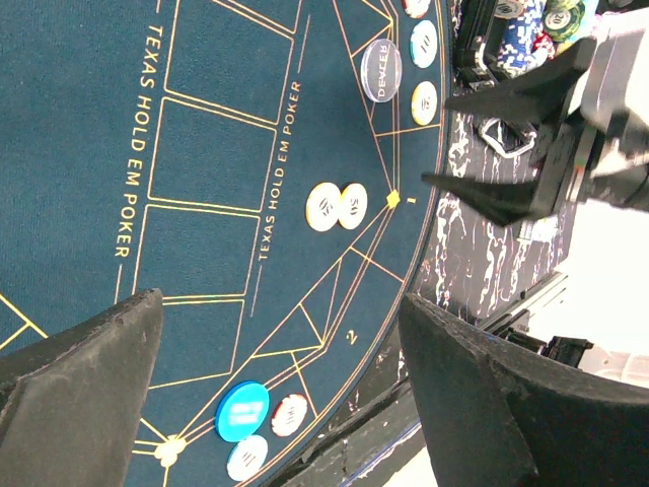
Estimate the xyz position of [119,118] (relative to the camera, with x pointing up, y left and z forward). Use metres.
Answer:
(0.068, 0.112, 0.229)

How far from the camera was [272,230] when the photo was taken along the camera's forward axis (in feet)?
1.079

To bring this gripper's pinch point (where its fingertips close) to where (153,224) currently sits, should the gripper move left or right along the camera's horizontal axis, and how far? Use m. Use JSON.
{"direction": "left", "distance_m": 0.088}

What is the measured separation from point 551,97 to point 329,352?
0.898 ft

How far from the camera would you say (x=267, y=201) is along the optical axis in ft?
1.046

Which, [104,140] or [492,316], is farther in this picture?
[492,316]

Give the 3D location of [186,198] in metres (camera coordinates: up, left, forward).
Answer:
(0.028, 0.087, 0.270)

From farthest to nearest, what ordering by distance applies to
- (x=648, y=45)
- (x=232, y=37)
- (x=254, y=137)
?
(x=254, y=137)
(x=232, y=37)
(x=648, y=45)

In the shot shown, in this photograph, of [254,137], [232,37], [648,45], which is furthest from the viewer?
[254,137]

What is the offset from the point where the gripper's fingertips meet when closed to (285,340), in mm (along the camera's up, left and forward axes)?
(-63, 18, 220)

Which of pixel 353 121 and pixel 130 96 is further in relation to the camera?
pixel 353 121

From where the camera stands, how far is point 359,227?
0.406 meters

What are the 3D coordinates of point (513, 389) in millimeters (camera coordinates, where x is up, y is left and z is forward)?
(-25, -33, 79)

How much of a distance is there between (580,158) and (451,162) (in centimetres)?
23.7

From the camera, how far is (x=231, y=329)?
1.057 feet

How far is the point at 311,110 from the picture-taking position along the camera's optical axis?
1.084 feet

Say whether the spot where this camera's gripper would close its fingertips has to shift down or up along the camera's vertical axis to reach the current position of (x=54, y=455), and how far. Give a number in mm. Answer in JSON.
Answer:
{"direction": "down", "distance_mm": 20}

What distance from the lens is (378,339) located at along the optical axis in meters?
0.477

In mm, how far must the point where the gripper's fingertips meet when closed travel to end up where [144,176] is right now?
145

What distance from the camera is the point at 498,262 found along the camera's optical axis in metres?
0.681

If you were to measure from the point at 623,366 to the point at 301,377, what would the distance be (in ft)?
1.540

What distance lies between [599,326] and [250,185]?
0.913m

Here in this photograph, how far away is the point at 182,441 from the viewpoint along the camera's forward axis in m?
0.311

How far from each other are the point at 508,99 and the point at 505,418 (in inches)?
12.33

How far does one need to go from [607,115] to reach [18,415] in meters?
0.266

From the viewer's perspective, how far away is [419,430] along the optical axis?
0.611m

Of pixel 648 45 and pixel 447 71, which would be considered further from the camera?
pixel 447 71
